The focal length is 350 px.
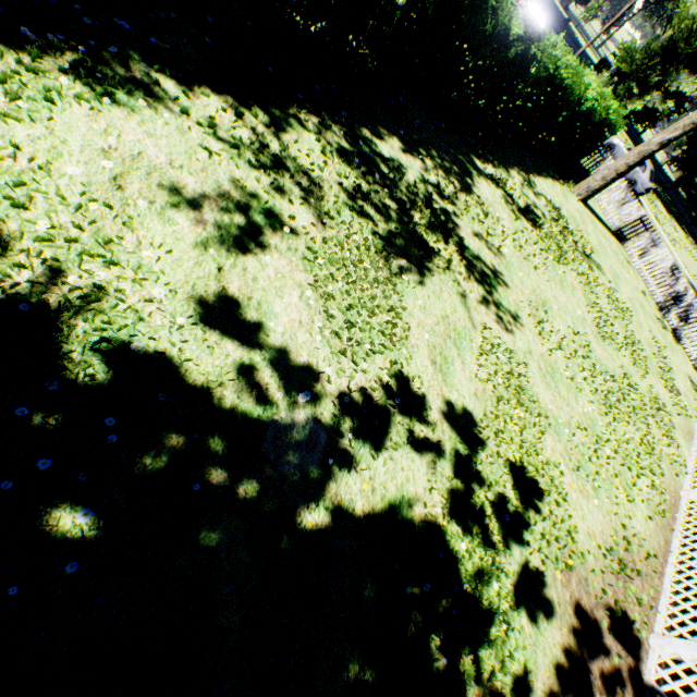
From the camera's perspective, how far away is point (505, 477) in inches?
207

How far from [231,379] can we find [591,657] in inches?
247

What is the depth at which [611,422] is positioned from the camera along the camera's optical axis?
27.1 ft

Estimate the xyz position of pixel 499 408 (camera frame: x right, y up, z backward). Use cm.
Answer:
(248, -99, -572)

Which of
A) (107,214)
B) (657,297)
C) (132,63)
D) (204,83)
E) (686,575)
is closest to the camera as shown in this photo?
(107,214)

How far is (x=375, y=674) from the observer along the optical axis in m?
3.17

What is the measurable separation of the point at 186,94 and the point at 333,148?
234 centimetres

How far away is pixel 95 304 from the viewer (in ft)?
9.80

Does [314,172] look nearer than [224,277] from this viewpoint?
No

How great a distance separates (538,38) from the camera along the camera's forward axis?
8.58 meters

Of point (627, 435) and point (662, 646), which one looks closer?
point (662, 646)

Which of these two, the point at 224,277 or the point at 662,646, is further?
the point at 662,646

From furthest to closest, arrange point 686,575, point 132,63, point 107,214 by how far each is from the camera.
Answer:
point 686,575 > point 132,63 > point 107,214

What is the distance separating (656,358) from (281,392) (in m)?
14.8

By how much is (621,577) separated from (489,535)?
3.55m

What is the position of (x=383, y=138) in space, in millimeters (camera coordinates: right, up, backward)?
(714, 4227, -7027)

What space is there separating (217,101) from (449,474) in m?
5.90

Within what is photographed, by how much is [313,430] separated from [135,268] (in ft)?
7.63

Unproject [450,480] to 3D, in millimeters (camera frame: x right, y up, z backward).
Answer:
(1329, -1726, -4547)

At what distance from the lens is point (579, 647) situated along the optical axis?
4.82 metres

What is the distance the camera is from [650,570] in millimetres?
6734

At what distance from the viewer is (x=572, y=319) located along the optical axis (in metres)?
9.28

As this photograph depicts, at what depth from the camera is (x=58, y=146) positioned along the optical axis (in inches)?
130
